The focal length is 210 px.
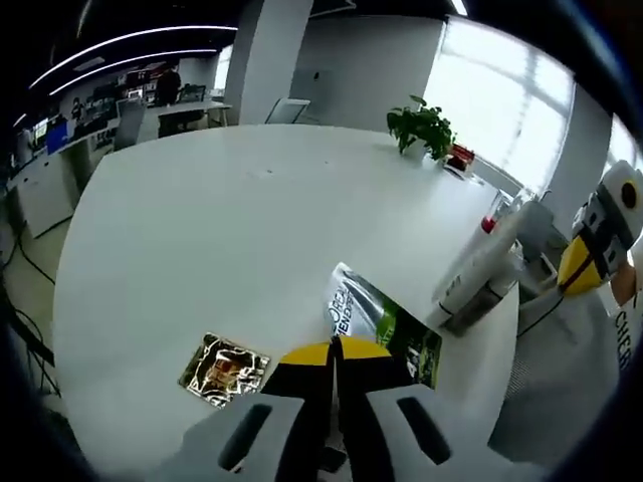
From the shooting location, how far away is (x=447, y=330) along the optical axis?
0.217 meters

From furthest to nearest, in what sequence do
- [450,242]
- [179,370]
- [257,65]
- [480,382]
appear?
1. [257,65]
2. [450,242]
3. [480,382]
4. [179,370]

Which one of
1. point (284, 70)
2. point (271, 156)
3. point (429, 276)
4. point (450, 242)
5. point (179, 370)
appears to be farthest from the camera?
point (284, 70)

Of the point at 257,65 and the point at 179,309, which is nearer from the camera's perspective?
the point at 179,309

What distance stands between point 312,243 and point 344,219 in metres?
0.091

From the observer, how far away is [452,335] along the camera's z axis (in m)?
0.212

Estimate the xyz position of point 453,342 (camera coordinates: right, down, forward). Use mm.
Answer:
(155, 125, 204)

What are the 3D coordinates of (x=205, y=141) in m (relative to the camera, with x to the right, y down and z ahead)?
(-0.420, -0.346, 0.590)

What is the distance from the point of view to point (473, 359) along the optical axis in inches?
7.31

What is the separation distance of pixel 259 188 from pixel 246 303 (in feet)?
0.841

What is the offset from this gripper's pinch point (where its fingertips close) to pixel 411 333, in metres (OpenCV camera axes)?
(0.065, 0.018, 0.014)

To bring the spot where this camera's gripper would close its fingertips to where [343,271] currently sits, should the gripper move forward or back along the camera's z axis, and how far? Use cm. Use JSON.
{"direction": "forward", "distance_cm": 5.2}

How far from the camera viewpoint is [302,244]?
290 mm

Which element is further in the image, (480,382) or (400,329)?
(480,382)

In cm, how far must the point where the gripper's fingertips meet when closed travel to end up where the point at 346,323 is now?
2.3

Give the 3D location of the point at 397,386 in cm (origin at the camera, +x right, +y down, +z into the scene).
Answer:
(2.5, 5.1, 5.9)

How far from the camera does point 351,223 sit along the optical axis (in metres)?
0.357

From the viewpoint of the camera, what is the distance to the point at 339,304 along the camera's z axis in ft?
0.492

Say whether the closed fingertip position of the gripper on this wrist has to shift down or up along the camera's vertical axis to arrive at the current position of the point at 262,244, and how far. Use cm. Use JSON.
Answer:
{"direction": "up", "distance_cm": 4.6}

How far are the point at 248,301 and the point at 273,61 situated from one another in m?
2.912

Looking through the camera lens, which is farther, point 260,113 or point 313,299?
point 260,113

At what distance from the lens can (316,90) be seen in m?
2.668

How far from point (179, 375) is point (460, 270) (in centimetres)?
29.1

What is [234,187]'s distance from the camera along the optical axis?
374 millimetres

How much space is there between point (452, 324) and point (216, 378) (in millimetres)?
256

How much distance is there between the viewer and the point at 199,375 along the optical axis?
0.129 metres

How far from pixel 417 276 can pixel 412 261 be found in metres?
0.031
